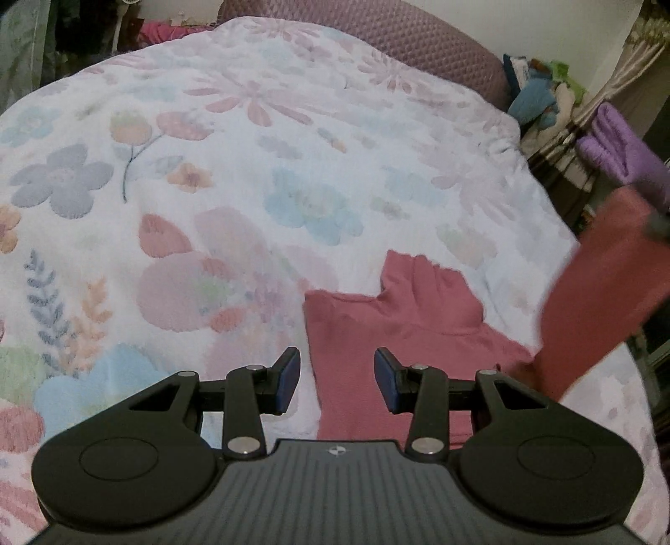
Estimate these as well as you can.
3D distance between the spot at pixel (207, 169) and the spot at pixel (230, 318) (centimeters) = 25.4
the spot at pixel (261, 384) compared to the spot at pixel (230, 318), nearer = spot at pixel (261, 384)
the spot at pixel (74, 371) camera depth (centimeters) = 18.2
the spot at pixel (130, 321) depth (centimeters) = 23.6
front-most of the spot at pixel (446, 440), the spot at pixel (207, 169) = spot at pixel (446, 440)
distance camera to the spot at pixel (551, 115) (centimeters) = 133.0
